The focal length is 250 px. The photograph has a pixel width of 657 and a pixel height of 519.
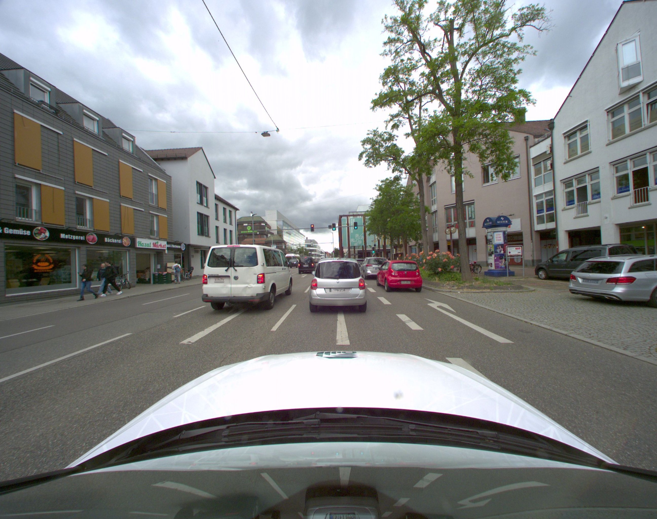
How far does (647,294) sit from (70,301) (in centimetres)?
2149

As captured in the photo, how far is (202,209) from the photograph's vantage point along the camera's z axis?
2610cm

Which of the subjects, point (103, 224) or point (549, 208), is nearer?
point (103, 224)

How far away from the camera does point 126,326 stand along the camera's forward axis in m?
5.94

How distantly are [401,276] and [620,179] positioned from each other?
673 inches

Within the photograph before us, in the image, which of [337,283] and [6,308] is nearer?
[337,283]

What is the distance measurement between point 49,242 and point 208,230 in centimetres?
1562

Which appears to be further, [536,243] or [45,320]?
[536,243]

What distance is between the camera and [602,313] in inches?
249

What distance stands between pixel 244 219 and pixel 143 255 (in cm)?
5989

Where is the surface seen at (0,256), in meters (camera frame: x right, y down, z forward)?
(-13.60, -0.05, 10.04)

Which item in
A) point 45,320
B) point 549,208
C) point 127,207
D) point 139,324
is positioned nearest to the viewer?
point 139,324

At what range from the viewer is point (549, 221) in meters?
22.3

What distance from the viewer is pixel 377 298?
9328 millimetres

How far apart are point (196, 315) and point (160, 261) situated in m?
16.4

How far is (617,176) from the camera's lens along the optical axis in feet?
50.5

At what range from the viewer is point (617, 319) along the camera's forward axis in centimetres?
572

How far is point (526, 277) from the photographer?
15068 millimetres

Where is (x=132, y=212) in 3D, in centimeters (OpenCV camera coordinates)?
(-1365, -305, 1670)

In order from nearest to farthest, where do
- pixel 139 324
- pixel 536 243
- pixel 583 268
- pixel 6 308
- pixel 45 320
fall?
pixel 139 324 → pixel 45 320 → pixel 583 268 → pixel 6 308 → pixel 536 243

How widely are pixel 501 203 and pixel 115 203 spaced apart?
32.1 meters

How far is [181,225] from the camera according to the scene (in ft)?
77.1

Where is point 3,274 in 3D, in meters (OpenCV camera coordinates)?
(-13.61, 0.69, 10.16)
